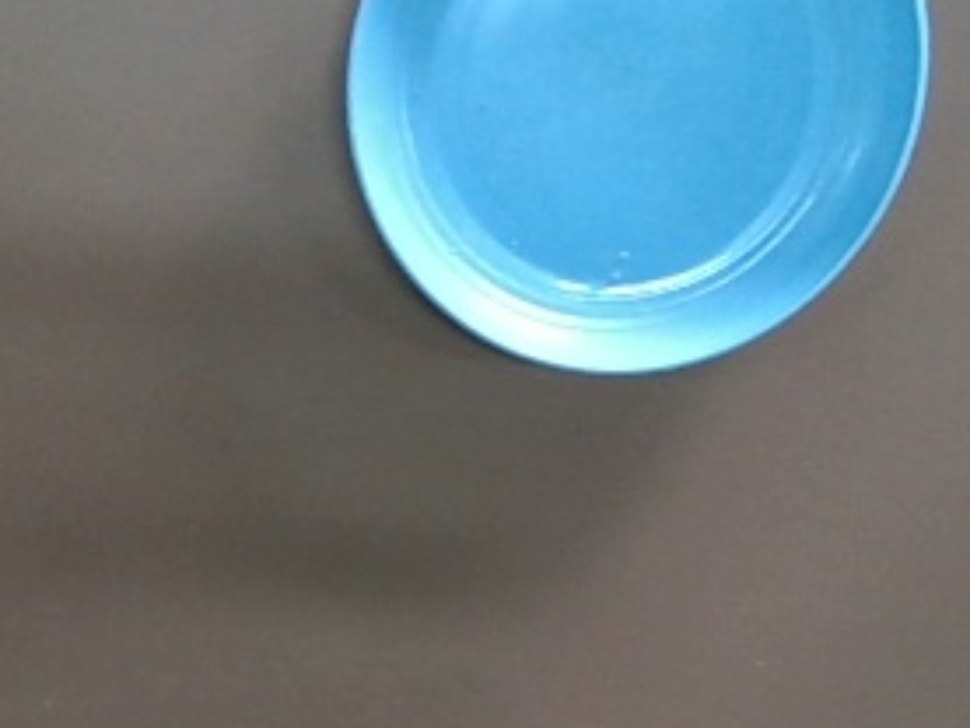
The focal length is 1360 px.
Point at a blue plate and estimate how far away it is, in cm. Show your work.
Pixel: (639, 61)
Edges: (351, 70), (926, 70)
Apparent span = 926 - 351 = 575 px
Real span ≈ 19.6 cm
Distance = focal length * real span / apparent span = 1360 * 19.6 / 575 = 46.4 cm
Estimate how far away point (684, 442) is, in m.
0.536
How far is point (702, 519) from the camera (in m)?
0.548
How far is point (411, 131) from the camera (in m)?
0.478
